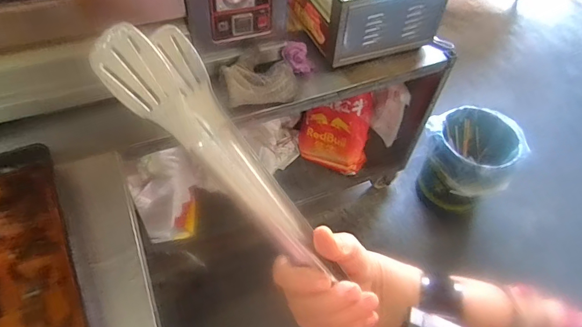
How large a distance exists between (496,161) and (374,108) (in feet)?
1.688

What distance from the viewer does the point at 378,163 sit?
1.715 m

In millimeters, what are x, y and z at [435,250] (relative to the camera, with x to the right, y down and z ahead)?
(595, 359, 1620)

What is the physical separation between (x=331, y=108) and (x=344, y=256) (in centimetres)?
115.4

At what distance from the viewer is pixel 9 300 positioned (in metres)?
0.650

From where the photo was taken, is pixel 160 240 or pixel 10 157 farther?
pixel 160 240

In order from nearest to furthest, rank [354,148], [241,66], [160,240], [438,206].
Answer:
[241,66]
[160,240]
[354,148]
[438,206]

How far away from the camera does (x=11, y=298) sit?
652 mm

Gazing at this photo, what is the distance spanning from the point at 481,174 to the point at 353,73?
61.3cm

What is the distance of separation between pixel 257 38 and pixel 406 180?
1.040 m

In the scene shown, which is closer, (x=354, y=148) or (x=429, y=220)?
(x=354, y=148)

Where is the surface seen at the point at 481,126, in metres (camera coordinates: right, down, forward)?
(0.740, -0.143, 1.529)

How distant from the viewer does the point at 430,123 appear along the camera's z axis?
1553mm

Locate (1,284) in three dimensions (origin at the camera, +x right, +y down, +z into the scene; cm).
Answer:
(-47.8, 19.9, 66.3)

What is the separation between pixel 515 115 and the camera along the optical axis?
92.34 inches

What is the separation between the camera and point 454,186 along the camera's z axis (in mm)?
1485

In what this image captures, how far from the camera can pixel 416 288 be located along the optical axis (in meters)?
0.360

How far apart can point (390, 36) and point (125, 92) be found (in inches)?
38.16

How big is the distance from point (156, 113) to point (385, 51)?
0.998 metres

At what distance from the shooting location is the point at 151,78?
0.862 feet

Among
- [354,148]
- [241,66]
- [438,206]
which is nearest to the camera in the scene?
[241,66]

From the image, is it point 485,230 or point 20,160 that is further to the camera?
point 485,230

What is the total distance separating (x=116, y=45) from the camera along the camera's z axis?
10.08 inches
